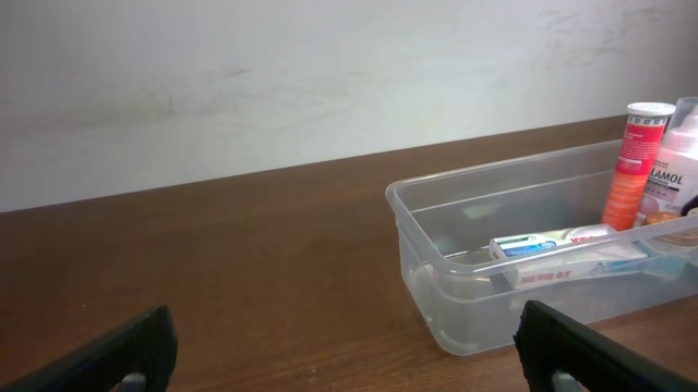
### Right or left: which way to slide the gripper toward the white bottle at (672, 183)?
right

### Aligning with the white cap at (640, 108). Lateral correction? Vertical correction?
26.9 centimetres right, then 0.3 centimetres up

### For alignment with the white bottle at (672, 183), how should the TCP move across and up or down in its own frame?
31.1 centimetres right, then 6.5 centimetres down

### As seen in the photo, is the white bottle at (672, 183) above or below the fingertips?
above

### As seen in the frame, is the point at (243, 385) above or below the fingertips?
below

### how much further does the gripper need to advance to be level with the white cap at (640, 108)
25.8 centimetres

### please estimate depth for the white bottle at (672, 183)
33.8 centimetres

